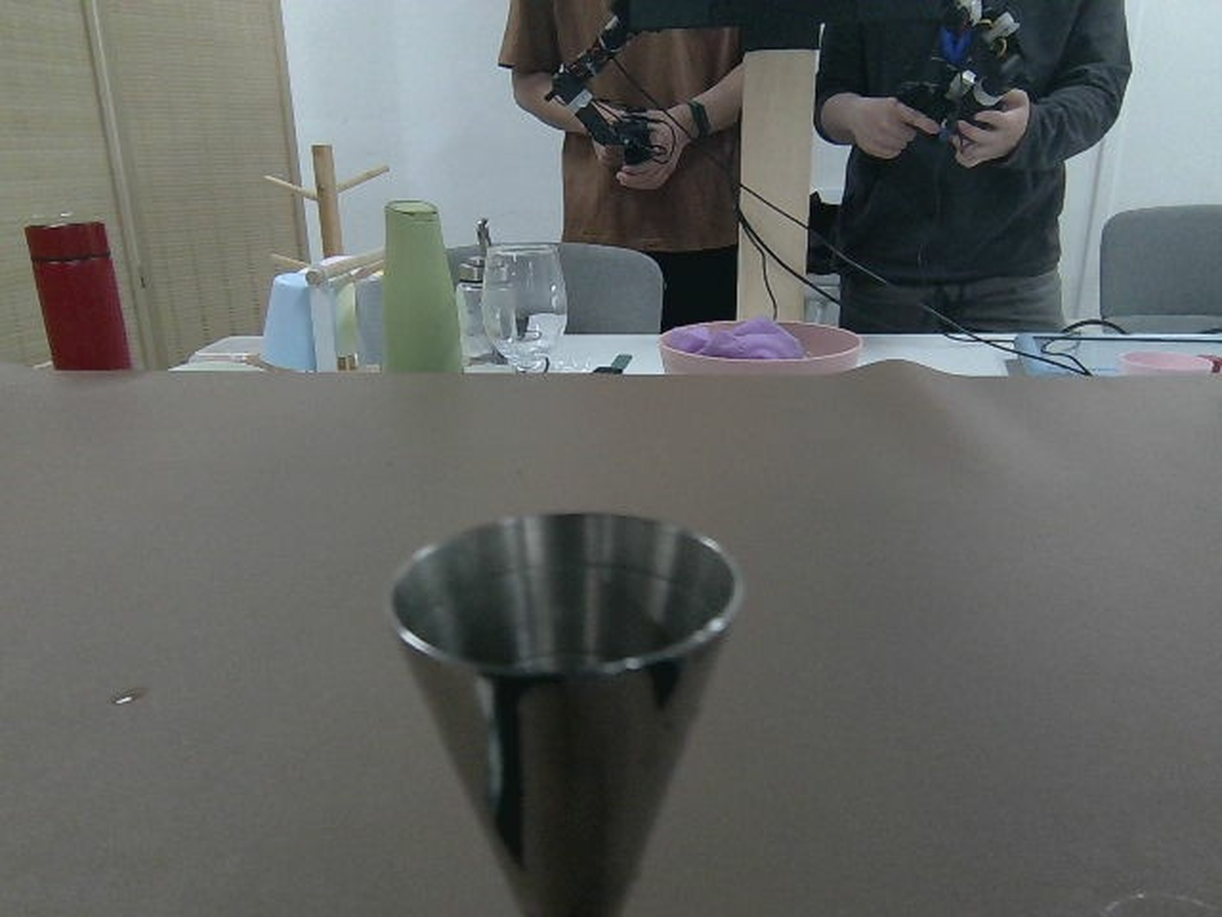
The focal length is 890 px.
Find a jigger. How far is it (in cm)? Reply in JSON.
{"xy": [562, 635], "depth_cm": 14.4}
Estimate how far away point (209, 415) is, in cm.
62.1
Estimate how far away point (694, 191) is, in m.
1.584
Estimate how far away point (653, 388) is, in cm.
67.1
